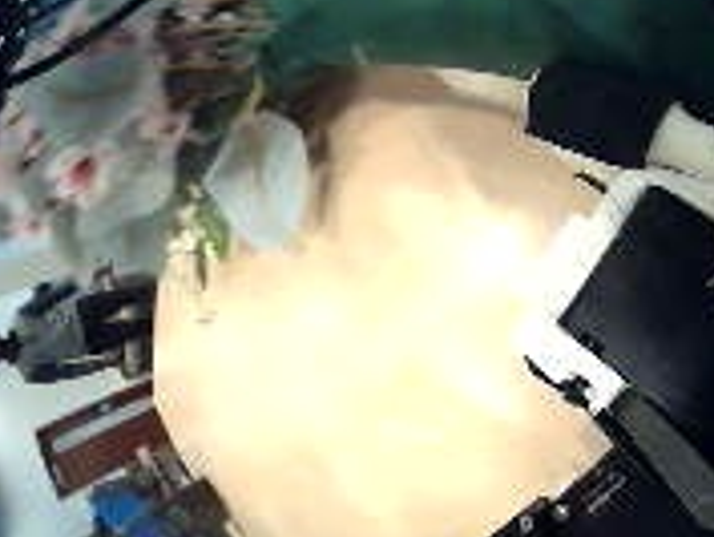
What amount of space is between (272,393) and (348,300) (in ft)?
0.439

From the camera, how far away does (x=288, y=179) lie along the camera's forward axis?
165 mm

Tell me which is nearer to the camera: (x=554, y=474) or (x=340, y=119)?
(x=554, y=474)

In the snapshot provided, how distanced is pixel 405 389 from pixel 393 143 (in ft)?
0.404

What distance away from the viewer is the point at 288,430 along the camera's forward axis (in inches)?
9.48

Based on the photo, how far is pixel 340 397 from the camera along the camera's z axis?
0.611 ft

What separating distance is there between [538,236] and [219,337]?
29.9 centimetres

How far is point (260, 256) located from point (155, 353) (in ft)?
1.668

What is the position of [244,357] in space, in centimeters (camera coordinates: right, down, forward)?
(-10.6, 7.6, 27.1)

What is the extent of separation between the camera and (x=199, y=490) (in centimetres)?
51.3

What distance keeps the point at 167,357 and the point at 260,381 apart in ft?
1.139

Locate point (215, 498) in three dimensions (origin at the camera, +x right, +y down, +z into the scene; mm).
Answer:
(-331, 450, 512)

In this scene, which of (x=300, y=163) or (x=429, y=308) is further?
(x=300, y=163)

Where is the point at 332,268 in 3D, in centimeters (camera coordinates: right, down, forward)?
(-1.4, 0.0, 17.7)

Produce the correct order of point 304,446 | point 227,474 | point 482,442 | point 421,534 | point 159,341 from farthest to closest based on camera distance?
point 159,341 > point 227,474 > point 304,446 > point 421,534 > point 482,442

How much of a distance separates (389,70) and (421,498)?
24.1 centimetres

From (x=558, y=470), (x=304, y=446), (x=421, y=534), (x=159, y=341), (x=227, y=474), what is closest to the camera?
(x=558, y=470)

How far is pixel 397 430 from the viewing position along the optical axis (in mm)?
157

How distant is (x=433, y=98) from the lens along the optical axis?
0.128 meters

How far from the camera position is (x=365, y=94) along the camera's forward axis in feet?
0.503

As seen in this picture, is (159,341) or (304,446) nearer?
(304,446)

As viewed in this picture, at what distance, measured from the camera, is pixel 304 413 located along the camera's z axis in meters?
0.218

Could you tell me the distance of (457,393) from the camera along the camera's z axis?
12.9cm
